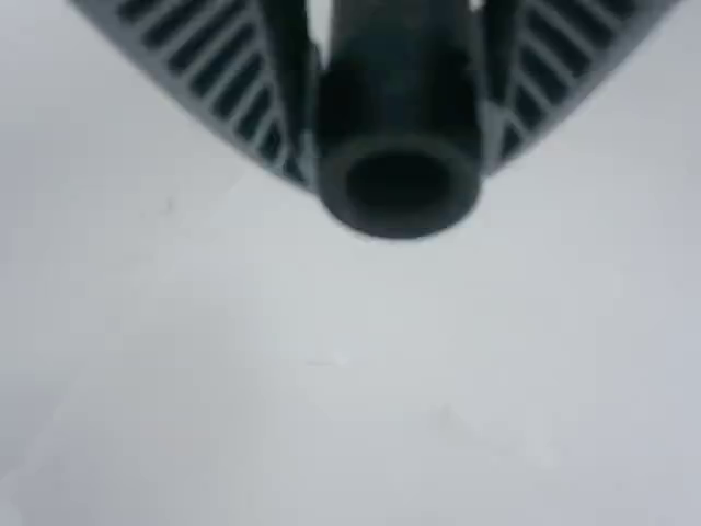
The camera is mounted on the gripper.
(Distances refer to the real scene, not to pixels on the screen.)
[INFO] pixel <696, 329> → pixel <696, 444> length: 2.7 inches
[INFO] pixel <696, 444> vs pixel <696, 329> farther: pixel <696, 444>
